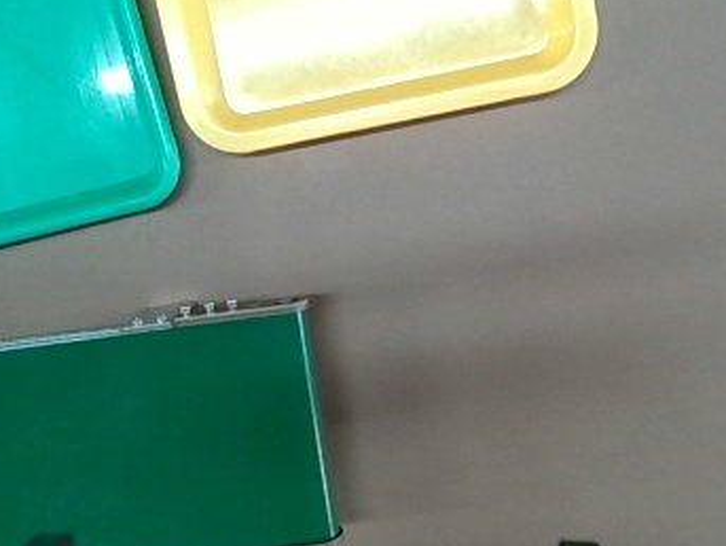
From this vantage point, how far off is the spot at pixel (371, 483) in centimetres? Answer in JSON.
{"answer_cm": 59}

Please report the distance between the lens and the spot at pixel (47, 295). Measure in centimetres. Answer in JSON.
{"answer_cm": 57}

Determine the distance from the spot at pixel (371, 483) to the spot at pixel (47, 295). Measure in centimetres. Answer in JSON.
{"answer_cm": 26}

